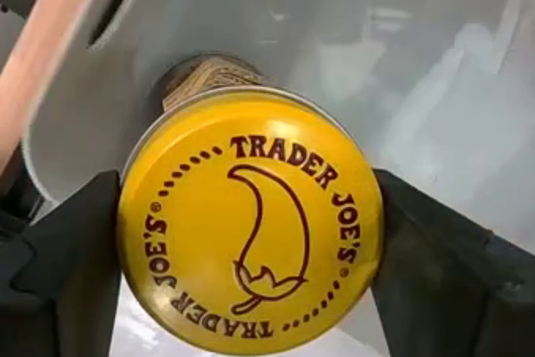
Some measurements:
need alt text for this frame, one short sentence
A yellow Trader Joe's lid with a pepper drawing sits between two black gripper jaws.
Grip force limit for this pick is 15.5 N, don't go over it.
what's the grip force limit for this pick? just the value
15.5 N
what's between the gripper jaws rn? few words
a jar with a yellow Trader Joe's lid
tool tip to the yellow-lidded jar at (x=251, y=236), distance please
Looks like 27 mm.
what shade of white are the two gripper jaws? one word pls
Black
